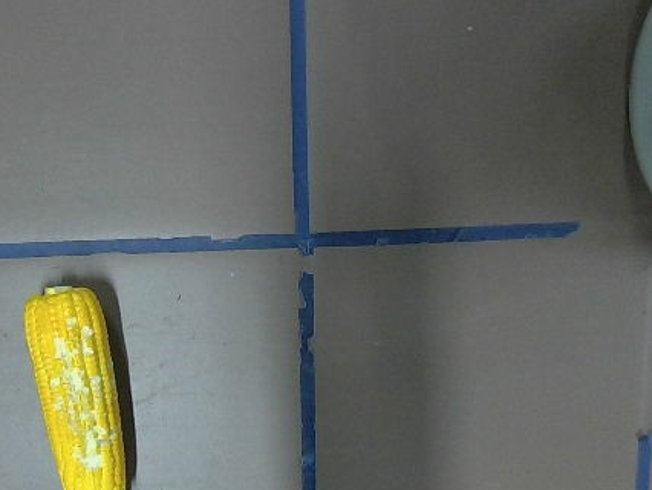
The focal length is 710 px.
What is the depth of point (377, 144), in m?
0.47
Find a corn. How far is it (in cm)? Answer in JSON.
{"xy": [63, 320], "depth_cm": 45.5}
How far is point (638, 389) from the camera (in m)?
0.50
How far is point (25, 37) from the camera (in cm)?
45.5
